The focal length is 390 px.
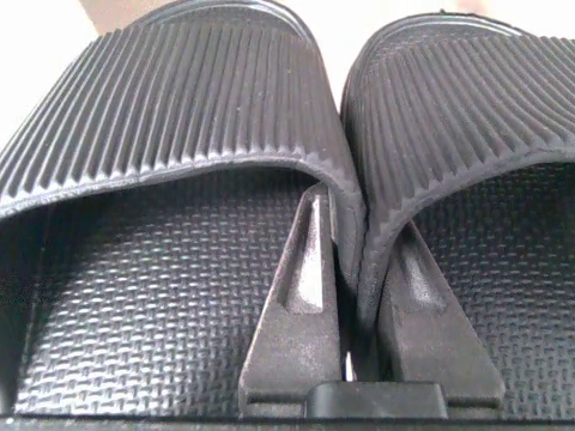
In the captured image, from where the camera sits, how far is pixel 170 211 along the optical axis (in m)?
0.122

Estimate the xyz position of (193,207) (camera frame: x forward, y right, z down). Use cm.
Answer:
(12.3, -2.8, -0.2)

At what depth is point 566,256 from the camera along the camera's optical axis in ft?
0.361

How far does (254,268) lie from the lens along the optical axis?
0.113 m

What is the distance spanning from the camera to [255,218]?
121 millimetres

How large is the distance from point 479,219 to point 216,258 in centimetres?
8.1

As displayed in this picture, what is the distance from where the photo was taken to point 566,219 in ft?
0.382

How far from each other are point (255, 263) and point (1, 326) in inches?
2.36

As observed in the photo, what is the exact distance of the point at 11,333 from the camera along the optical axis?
97mm

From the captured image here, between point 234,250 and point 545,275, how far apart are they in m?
0.091

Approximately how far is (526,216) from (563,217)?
0.012 m

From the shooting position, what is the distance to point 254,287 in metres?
0.108

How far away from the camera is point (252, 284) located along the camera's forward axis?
10.9 centimetres

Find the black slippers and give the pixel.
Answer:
(181, 132)

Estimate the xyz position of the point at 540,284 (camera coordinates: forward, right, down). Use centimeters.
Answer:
(10.6, 7.3, 2.0)
